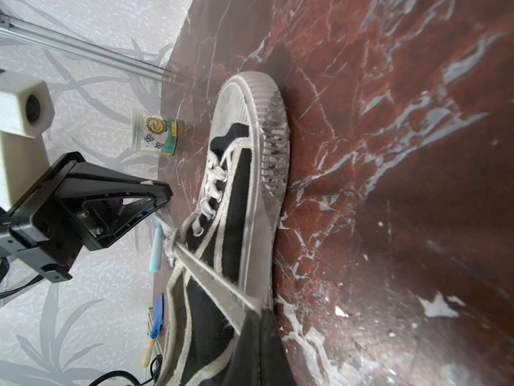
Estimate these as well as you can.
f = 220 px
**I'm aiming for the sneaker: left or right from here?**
left

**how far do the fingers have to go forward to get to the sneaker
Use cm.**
5.6cm

